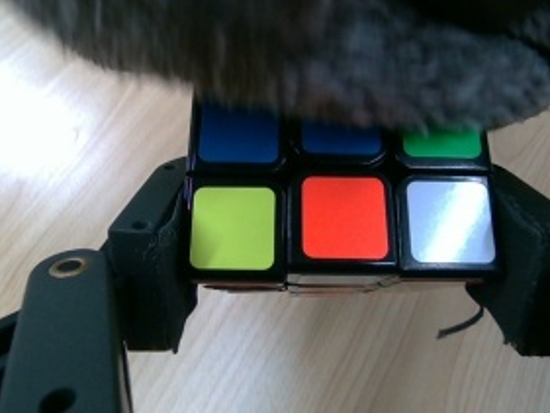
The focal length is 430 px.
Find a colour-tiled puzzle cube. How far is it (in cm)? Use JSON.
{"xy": [341, 218], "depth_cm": 6.6}
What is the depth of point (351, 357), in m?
0.16
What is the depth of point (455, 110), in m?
0.07
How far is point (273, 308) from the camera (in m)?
0.17
